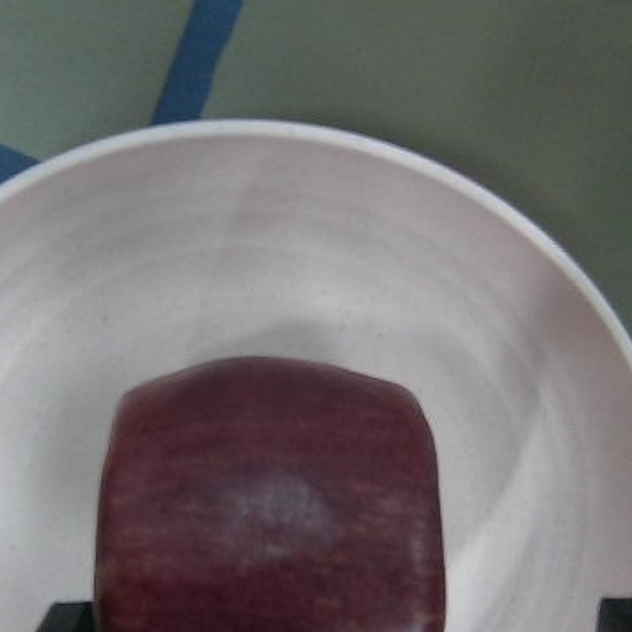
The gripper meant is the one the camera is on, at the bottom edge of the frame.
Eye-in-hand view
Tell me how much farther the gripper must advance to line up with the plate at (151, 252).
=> 4.0 cm
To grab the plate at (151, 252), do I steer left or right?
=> left
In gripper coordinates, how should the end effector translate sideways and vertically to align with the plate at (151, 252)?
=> left by 4.1 cm; up by 7.0 cm
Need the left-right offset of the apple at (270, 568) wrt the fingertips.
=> left by 1.3 cm
